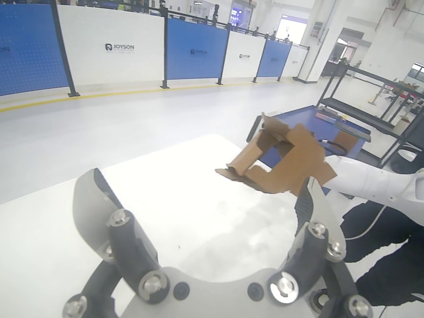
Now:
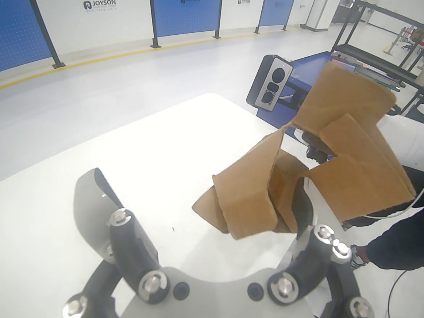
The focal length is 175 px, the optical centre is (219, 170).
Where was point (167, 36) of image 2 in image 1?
[175, 80]
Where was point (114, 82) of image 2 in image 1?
[124, 114]
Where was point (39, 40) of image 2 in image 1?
[60, 71]
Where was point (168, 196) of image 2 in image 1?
[176, 219]
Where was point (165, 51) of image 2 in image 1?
[173, 92]
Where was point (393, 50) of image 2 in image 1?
[377, 100]
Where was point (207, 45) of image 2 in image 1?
[210, 90]
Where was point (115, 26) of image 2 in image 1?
[130, 67]
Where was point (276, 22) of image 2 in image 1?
[271, 74]
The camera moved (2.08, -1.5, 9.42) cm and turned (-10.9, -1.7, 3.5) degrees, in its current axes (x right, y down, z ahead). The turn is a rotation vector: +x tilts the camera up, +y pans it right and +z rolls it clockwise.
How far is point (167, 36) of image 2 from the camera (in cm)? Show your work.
Match in image 1: (175, 80)
Lens distortion: too large to triangulate
Depth ~ 291.1 cm
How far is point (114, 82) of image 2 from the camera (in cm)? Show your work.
Match in image 1: (124, 114)
Lens distortion: too large to triangulate
Depth ~ 203.0 cm
